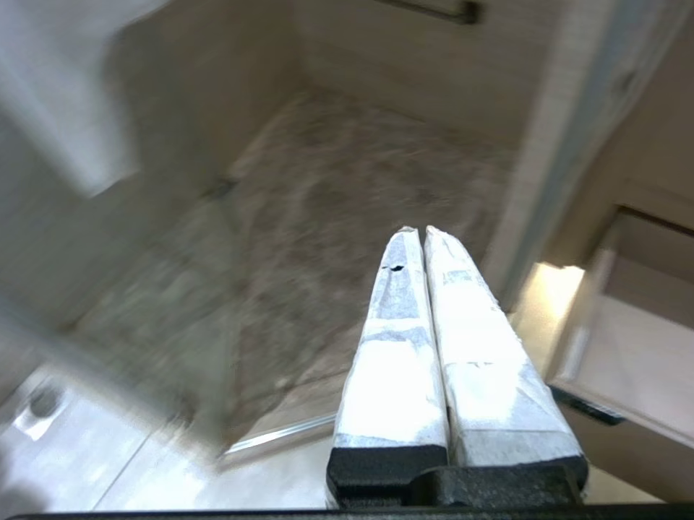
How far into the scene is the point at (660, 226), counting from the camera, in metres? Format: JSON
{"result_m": 0.744}
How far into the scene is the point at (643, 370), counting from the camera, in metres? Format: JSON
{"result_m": 0.750}
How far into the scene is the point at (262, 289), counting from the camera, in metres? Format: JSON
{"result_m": 1.100}
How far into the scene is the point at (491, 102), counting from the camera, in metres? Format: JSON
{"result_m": 1.228}
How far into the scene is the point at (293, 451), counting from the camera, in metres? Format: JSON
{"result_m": 0.933}
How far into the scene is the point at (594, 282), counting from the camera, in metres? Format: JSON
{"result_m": 0.713}
